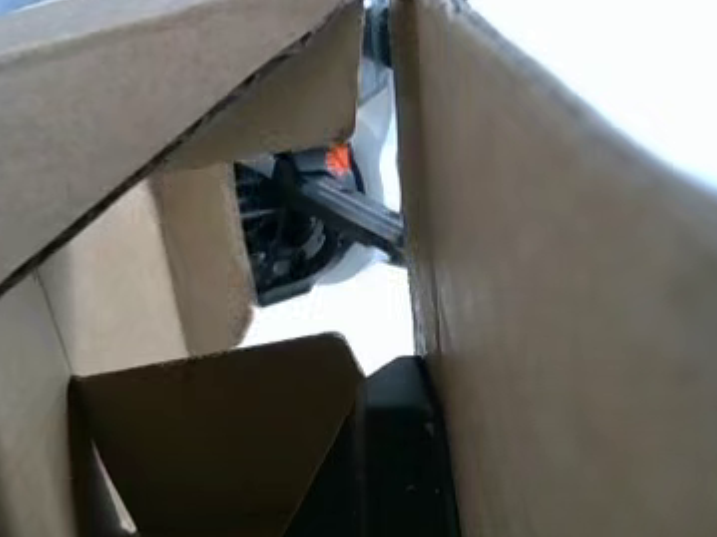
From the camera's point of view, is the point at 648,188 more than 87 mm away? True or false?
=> False.
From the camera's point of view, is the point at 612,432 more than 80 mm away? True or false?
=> False.
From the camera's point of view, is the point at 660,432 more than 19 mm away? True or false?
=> True.
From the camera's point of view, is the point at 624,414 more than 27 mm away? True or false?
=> True.
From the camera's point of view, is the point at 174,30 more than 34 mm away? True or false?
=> True.
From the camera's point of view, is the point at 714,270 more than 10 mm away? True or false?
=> True.
